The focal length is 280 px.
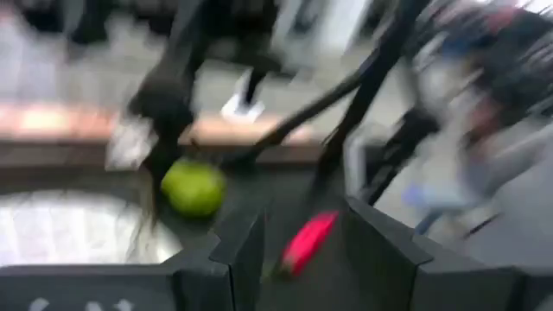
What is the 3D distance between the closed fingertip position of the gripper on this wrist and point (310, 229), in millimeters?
348

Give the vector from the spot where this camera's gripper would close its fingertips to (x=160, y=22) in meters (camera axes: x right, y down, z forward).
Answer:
(-0.104, -0.126, 0.111)

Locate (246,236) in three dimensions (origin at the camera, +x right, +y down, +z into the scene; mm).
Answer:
(-8, 20, 70)

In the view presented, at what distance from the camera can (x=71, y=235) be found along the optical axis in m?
0.353

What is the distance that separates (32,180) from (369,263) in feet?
1.608

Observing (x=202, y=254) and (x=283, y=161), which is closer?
(x=202, y=254)

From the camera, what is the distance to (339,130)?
23.60 inches

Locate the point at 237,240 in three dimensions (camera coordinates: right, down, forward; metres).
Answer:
(-0.010, 0.020, 0.068)

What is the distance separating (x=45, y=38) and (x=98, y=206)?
0.253 meters

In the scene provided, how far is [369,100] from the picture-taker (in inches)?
21.47

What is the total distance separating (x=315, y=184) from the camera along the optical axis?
570 millimetres

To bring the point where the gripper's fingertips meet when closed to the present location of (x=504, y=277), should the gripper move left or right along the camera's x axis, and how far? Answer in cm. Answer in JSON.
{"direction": "right", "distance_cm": 2.1}

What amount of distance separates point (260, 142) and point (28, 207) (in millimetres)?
351

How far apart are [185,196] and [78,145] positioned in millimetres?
213

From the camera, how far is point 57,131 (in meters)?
0.465

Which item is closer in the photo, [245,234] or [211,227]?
[245,234]

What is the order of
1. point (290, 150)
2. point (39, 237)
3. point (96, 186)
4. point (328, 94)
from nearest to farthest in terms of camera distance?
point (39, 237), point (96, 186), point (328, 94), point (290, 150)

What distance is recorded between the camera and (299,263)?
402 mm

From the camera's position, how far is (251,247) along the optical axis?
0.074m

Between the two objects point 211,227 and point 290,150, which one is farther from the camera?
point 290,150

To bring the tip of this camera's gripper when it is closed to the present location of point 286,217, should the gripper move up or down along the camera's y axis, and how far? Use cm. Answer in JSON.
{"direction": "down", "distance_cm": 8.3}

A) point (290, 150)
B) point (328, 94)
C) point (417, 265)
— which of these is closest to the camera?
point (417, 265)

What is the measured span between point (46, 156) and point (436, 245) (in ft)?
1.747

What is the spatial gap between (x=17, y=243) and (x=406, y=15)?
62.1 cm

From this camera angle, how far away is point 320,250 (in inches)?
17.79

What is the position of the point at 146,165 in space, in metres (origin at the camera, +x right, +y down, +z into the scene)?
(-0.224, 0.012, 0.471)

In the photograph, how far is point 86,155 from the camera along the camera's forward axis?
44.7 centimetres
